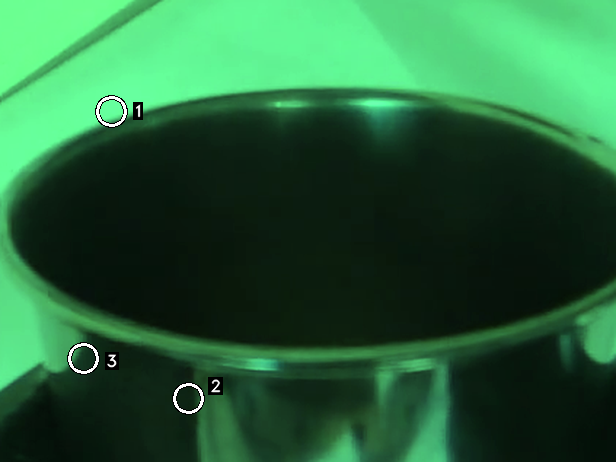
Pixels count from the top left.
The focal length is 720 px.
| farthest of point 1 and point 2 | point 1 |
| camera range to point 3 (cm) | 7.8 |
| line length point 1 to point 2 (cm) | 46.2 |
